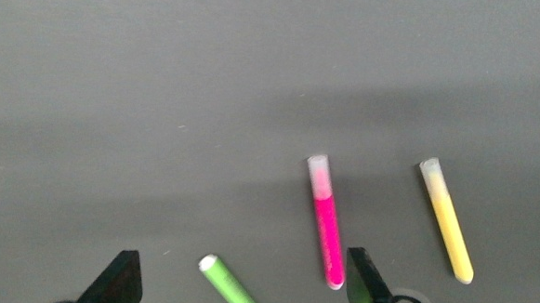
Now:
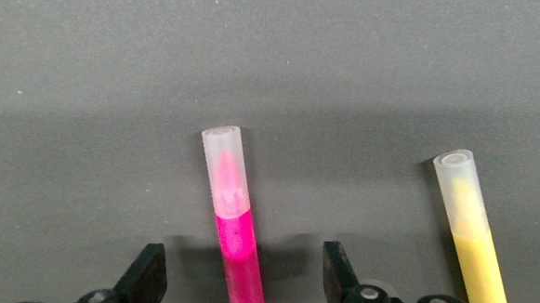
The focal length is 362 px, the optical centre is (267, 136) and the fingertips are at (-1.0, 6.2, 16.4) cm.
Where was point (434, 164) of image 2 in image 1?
[420, 168]
